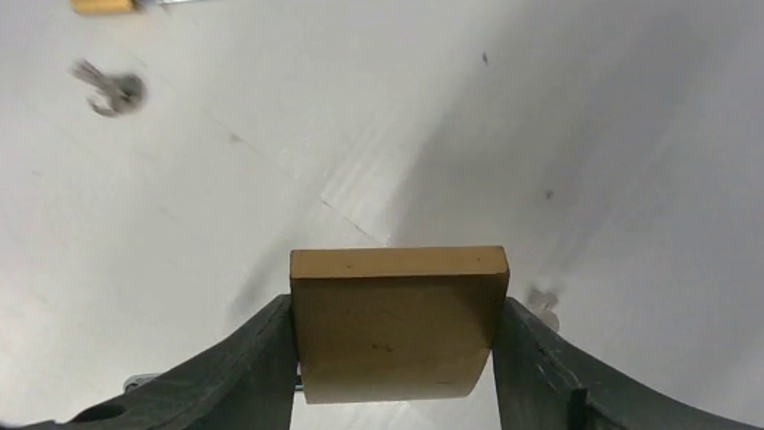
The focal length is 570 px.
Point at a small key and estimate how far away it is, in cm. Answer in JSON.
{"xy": [121, 90], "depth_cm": 23.8}
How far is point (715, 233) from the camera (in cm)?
20.2
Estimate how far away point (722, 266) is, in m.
0.20
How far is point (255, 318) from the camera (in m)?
0.12
